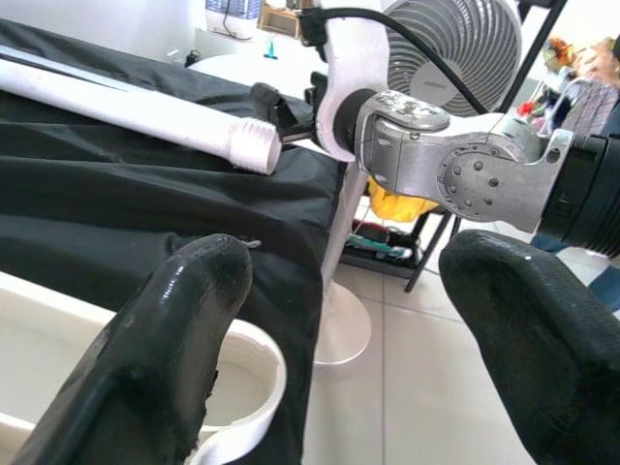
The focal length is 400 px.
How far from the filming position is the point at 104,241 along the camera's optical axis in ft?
0.756

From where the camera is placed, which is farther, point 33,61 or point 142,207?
point 33,61

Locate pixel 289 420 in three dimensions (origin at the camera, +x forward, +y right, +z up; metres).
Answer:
(0.187, -0.015, -0.090)

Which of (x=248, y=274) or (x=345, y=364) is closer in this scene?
(x=248, y=274)

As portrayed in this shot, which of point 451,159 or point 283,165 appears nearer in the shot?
point 451,159

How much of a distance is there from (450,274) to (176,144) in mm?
303

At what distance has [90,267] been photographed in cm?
21.1

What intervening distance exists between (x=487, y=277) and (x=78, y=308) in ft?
0.551

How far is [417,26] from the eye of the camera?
0.431 meters

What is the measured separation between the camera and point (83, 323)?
0.165 metres

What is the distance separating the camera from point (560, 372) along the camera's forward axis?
0.061m

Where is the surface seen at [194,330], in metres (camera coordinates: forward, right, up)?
(0.066, -0.022, -0.016)

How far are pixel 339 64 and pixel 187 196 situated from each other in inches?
5.53

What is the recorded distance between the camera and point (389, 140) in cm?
23.9

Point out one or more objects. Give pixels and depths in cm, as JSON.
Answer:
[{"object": "fan", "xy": [455, 48], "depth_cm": 44.6}]

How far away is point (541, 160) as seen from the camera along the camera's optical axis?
0.629 feet

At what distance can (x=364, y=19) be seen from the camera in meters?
0.244

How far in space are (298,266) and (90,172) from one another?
0.159 meters
